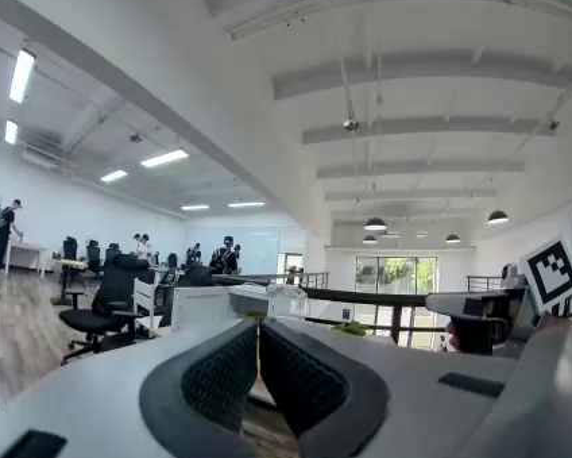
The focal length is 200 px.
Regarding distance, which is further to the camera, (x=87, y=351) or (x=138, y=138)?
(x=138, y=138)

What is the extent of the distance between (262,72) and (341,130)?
2.00 metres

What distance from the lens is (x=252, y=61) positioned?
213.4 cm

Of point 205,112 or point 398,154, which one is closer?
point 205,112

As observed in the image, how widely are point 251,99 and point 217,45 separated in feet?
2.49

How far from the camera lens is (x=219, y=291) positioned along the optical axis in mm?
1140

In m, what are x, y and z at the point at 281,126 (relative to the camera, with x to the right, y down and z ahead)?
(-0.047, -1.667, 3.089)

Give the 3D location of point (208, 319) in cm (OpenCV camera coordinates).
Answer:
(-43.2, 52.7, 106.6)

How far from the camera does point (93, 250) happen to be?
13.406 ft

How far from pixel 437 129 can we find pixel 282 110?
2.91m

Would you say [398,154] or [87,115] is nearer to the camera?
[87,115]

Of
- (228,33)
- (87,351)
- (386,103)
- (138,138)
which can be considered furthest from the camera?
(386,103)

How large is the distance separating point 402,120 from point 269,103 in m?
2.58

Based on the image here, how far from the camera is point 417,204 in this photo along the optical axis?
5968 mm

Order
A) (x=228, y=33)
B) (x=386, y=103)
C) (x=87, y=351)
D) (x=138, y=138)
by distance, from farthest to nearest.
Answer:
(x=386, y=103) → (x=138, y=138) → (x=228, y=33) → (x=87, y=351)

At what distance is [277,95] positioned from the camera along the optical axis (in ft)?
8.86

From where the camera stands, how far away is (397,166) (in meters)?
4.75

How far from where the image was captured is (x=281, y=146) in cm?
313.3

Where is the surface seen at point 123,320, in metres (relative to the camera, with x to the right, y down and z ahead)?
(-1.533, 0.922, 1.514)

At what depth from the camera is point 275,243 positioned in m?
6.05

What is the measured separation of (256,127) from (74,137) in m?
4.40

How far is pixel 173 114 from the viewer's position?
1221 millimetres

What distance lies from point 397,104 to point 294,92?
1.82 m
